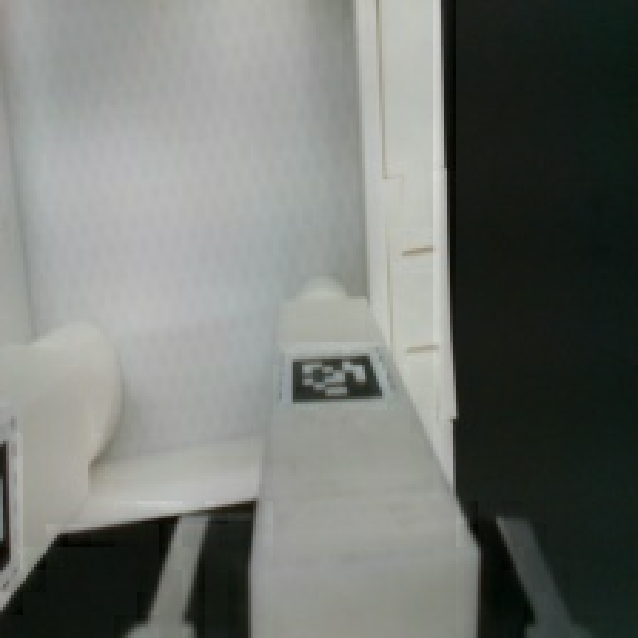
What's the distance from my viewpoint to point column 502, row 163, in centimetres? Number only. 18.5
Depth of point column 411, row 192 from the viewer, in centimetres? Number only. 15.8
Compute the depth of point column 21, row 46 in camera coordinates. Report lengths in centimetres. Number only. 18.0
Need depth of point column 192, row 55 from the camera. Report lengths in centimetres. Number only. 18.0
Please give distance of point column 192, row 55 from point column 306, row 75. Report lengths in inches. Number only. 1.8
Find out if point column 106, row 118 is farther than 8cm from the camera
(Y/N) Y
